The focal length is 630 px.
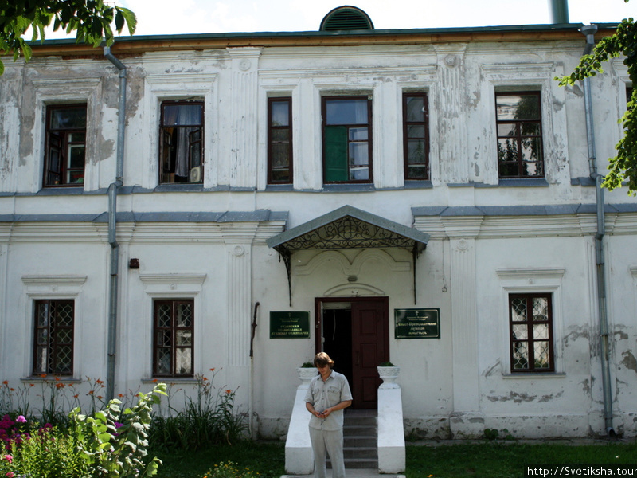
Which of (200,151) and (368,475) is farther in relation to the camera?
(200,151)

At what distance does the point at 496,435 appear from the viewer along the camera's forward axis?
10.4 m

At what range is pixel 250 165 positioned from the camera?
36.7 feet

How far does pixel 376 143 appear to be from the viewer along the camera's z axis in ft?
36.8

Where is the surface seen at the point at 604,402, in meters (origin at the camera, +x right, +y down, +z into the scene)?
(4.73, 2.70, 10.38)

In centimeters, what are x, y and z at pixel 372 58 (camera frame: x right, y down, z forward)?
(97, -326, 1136)

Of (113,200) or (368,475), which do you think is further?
(113,200)

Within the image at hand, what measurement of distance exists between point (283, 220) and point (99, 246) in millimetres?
3318

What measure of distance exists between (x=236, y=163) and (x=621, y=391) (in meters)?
7.62

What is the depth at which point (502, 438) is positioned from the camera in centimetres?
1035

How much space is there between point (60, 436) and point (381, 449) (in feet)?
13.1

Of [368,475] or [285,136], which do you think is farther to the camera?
[285,136]

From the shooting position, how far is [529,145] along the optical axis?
11281 millimetres

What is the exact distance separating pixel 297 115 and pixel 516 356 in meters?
5.70

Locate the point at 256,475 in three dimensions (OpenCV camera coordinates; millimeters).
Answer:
(-795, 3040, 8115)

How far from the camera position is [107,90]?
11.5 metres

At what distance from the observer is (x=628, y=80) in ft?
36.4

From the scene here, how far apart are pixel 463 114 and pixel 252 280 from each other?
4.71 m

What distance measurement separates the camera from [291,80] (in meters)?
11.4

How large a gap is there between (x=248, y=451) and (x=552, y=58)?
8467 millimetres

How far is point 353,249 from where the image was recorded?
36.0 feet
